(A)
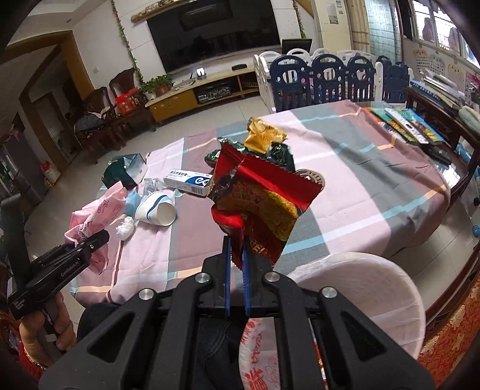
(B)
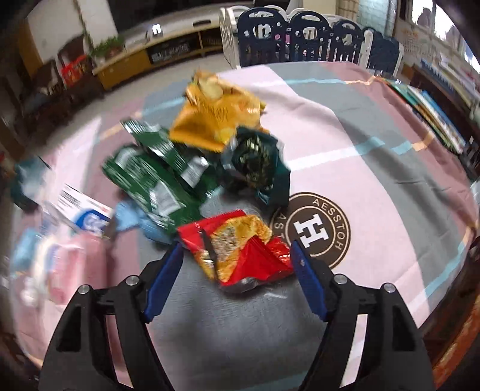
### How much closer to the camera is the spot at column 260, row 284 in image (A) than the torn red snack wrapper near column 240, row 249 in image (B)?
1.9 in

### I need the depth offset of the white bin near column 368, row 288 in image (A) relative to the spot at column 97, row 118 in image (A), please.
-68.3 in

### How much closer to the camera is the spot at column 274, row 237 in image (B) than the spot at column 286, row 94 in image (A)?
49.8 in

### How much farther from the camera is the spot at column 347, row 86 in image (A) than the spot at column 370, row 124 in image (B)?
42.3 in

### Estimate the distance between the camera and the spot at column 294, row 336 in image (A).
1.7 in

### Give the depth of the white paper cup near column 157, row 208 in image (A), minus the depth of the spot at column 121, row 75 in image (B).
-42.0 in

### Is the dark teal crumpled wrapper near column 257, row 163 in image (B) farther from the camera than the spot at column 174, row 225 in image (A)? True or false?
false

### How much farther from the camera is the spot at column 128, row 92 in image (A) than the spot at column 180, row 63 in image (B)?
11.5 in

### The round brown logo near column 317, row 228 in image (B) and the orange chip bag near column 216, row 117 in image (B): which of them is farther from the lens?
the orange chip bag

